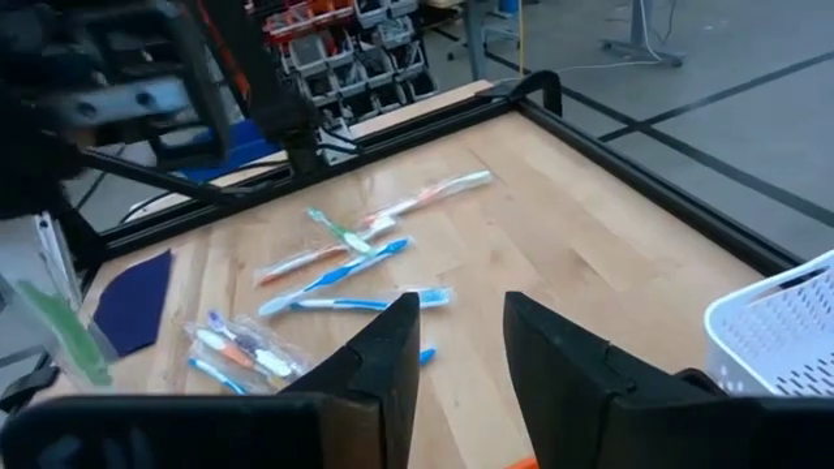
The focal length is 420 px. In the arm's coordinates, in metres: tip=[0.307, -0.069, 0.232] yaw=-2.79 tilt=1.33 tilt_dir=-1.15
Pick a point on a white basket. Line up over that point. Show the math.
White basket: at (769, 325)
Spot straight below the gripper: below the picture
Gap right in the picture ≈ 0.183 m
Gap up in the picture ≈ 0.115 m
Picture right, in the arm's axes = (cos(yaw), sin(yaw)) = (cos(-2.79), sin(-2.79)) = (-0.939, -0.344)
Picture up, in the arm's axes = (-sin(yaw), cos(yaw)) = (0.344, -0.939)
Move = gap right × picture right + gap up × picture up = 0.183 × (-0.939, -0.344) + 0.115 × (0.344, -0.939) = (-0.132, -0.171) m
Goal = tip + move = (0.307, -0.069) + (-0.132, -0.171) = (0.175, -0.240) m
Distance to move = √((-0.132)² + (-0.171)²) = 0.216 m
Lined up before the move (within 0.02 m)? 0.216 ≥ 0.02, so no
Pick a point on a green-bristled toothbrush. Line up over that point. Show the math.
Green-bristled toothbrush: at (352, 240)
Spot straight below the gripper: below the picture
Gap right in the picture ≈ -0.151 m
Gap up in the picture ≈ 0.354 m
Picture right, in the arm's axes = (cos(yaw), sin(yaw)) = (cos(-2.79), sin(-2.79)) = (-0.939, -0.344)
Picture up, in the arm's axes = (-sin(yaw), cos(yaw)) = (0.344, -0.939)
Move = gap right × picture right + gap up × picture up = -0.151 × (-0.939, -0.344) + 0.354 × (0.344, -0.939) = (0.264, -0.280) m
Goal = tip + move = (0.307, -0.069) + (0.264, -0.280) = (0.571, -0.349) m
Distance to move = √(0.264² + (-0.280)²) = 0.385 m
Lined up before the move (within 0.02 m)? 0.385 ≥ 0.02, so no
